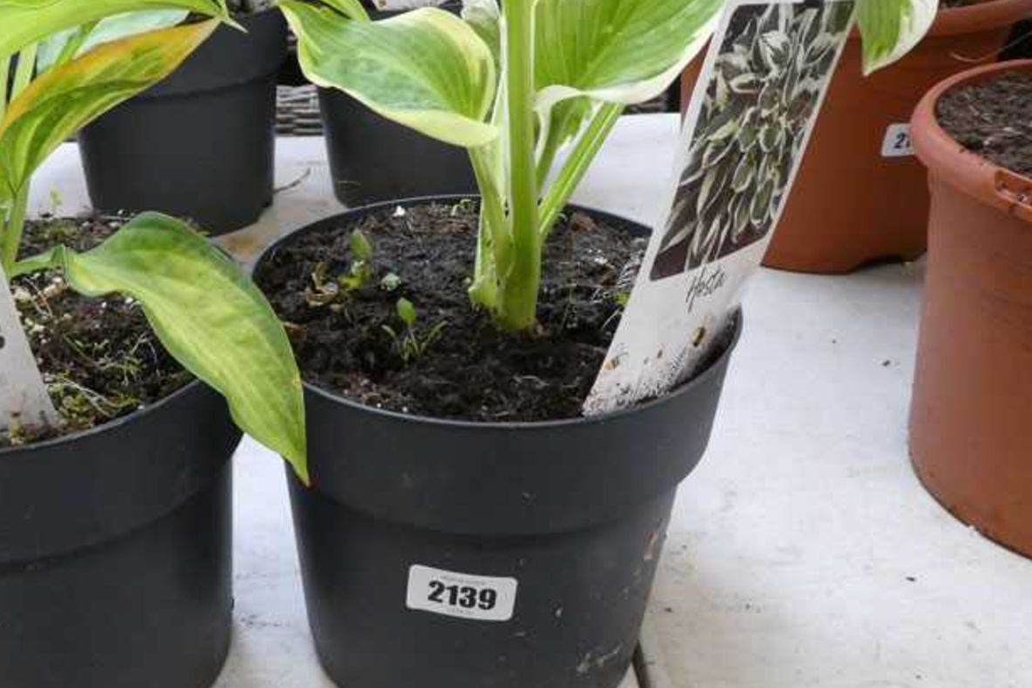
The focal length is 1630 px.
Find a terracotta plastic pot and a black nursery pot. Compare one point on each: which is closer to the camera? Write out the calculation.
Terracotta plastic pot: at (876, 116), depth: about 91.2 cm
Black nursery pot: at (477, 539), depth: about 60.1 cm
Comparison: 60.1 < 91.2
Closer: black nursery pot
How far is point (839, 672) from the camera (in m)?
0.675
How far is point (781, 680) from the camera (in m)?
0.670
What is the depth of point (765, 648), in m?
0.687
